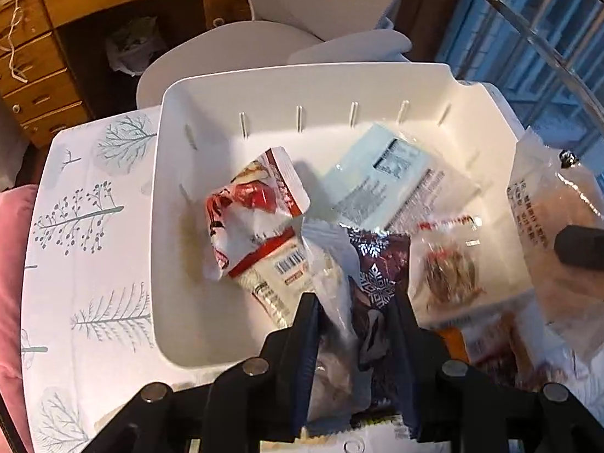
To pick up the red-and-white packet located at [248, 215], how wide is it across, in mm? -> Approximately 84 mm.
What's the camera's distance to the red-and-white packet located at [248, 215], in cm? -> It's roughly 25.1 cm from the lens.
